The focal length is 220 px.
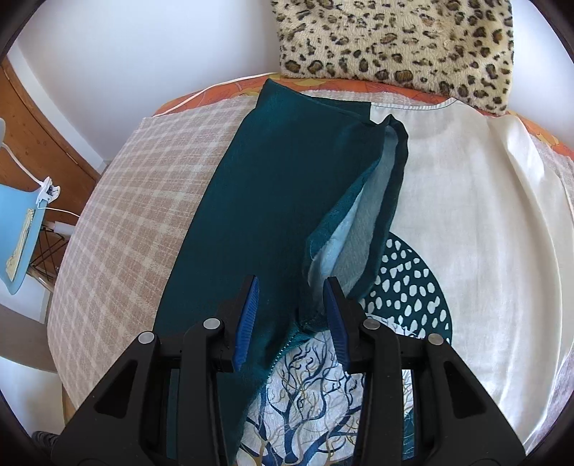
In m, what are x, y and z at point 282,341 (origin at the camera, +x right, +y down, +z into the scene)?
(-0.004, 0.065, 0.118)

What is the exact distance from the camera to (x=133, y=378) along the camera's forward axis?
0.047 m

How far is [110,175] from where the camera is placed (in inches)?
12.07

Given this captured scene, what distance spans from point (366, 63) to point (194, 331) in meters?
0.333

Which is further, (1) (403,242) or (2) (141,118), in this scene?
(2) (141,118)

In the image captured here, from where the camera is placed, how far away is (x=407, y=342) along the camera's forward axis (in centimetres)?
7.0

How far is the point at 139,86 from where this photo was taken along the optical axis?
0.456 m

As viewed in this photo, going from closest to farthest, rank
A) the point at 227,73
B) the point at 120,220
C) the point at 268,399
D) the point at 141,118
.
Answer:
1. the point at 268,399
2. the point at 120,220
3. the point at 227,73
4. the point at 141,118

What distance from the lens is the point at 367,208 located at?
0.486ft

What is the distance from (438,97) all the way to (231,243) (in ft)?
1.009

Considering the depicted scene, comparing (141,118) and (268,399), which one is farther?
(141,118)

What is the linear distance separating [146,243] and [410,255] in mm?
226

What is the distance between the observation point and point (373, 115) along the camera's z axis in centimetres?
19.8

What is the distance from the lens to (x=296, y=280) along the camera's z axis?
13.4 cm

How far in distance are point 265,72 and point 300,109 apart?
238 mm

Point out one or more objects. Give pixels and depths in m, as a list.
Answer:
- folded shirt (273, 186): 0.174 m

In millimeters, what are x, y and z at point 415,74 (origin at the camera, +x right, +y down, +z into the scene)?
(167, -205, 202)

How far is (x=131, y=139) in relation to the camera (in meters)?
0.357
